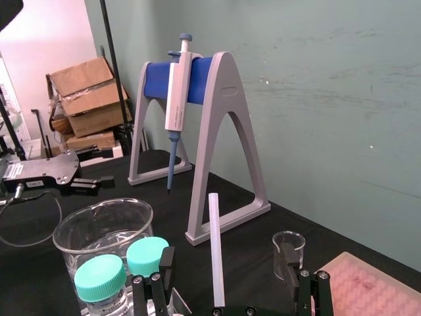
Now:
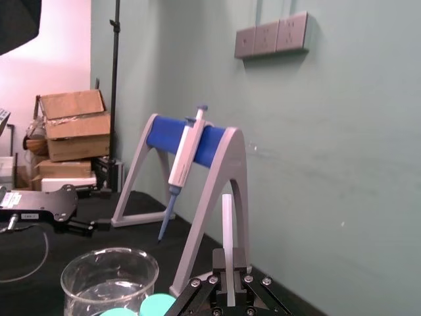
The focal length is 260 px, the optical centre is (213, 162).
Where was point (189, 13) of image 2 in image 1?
out of view
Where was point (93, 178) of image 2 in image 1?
[118, 147]
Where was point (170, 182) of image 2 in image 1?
[167, 128]
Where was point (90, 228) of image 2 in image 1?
[93, 186]
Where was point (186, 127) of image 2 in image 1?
[172, 64]
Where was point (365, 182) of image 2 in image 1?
[394, 94]
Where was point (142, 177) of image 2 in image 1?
[163, 137]
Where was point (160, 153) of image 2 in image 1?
[162, 105]
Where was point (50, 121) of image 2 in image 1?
[65, 98]
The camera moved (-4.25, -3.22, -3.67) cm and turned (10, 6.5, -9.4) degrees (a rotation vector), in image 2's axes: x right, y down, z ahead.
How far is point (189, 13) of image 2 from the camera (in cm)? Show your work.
Same point in image 1: out of view, so can't triangulate
Depth by eye ~ 110.6 cm
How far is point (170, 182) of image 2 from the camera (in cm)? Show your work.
Same point in image 1: (167, 128)
Lens distortion: small
Without the rotation = (167, 128) rotated by (-10, -6.5, 9.4) degrees = (139, 164)
Disparity in x = 139 - 170 = -31 px
Pixels from centre = 139 - 213 = -74 px
Depth = (focal length * move right - pixels from centre * move ahead) / disparity = (260 * (-4.25) - (-74) * (-3.67)) / (-31) = (-1105 - 271.58) / (-31) = -1376.58 / (-31) = 44.4 cm
